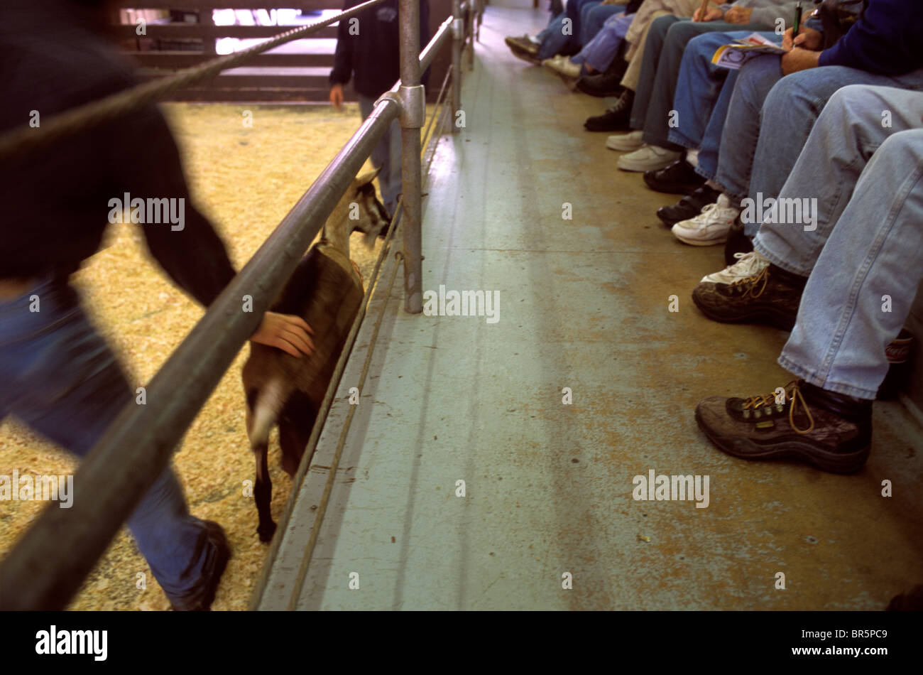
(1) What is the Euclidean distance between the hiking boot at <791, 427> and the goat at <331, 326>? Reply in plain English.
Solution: The distance is about 0.98 m.
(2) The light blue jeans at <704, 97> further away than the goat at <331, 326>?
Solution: Yes.
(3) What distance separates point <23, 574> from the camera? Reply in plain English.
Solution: It's roughly 0.78 m from the lens.
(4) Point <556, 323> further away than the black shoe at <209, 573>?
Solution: Yes.
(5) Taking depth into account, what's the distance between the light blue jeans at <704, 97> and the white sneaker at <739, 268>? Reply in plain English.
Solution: It's about 0.89 m.
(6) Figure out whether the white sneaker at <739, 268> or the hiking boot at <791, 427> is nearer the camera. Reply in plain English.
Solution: Should be the hiking boot.
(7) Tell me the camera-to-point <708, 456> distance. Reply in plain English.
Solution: 1.59 m or so.
